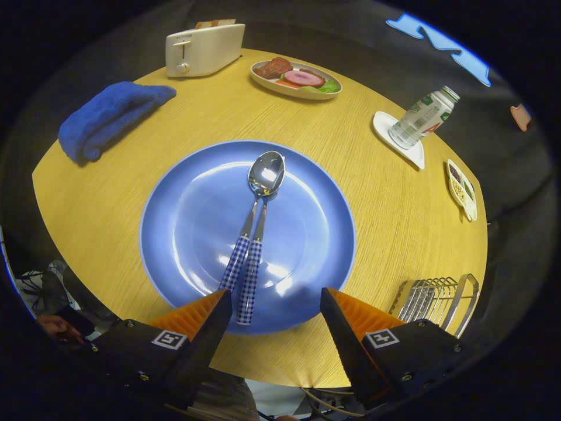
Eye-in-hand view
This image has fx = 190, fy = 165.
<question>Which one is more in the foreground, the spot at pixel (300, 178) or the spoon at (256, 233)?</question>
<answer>The spoon at (256, 233).</answer>
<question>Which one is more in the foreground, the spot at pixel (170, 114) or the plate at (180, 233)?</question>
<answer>The plate at (180, 233).</answer>
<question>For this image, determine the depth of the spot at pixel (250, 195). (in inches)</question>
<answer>7.8 inches.</answer>
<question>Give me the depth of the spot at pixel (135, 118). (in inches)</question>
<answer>7.4 inches.</answer>
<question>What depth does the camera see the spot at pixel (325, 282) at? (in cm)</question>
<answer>16.8 centimetres.</answer>
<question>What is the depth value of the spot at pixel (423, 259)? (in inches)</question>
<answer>8.8 inches.</answer>
